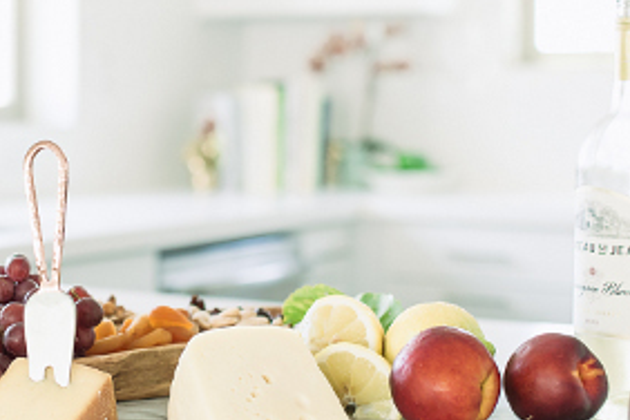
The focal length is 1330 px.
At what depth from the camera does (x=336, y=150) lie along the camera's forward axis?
3.97 meters

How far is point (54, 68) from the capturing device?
12.1ft

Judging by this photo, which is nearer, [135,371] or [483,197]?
[135,371]

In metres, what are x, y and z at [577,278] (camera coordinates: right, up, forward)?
(0.17, -0.05, 0.90)

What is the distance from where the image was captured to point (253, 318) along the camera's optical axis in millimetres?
1033

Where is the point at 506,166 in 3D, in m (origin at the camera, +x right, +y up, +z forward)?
(0.57, 0.13, 4.07)

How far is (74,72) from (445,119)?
118 cm

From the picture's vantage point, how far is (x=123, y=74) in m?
3.88

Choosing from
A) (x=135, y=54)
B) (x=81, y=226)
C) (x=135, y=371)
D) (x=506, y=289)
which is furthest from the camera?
(x=135, y=54)

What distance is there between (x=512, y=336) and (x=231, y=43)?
3097mm

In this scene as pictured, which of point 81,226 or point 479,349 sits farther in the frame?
point 81,226

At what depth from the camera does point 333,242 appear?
3412mm

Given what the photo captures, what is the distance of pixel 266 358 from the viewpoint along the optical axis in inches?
32.1

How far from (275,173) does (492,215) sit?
732mm

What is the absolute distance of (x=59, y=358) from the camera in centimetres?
78

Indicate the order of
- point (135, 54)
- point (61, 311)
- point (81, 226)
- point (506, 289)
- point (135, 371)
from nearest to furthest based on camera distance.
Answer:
point (61, 311) < point (135, 371) < point (81, 226) < point (506, 289) < point (135, 54)

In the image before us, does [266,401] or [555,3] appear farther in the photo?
[555,3]

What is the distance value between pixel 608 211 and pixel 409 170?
2.98 metres

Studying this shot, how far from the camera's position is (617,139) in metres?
0.88

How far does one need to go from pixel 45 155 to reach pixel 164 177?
0.46 meters

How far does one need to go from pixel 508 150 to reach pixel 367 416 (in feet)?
10.6

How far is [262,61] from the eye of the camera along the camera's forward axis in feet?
14.5

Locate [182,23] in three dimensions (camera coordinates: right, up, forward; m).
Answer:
(-0.41, 0.58, 4.14)
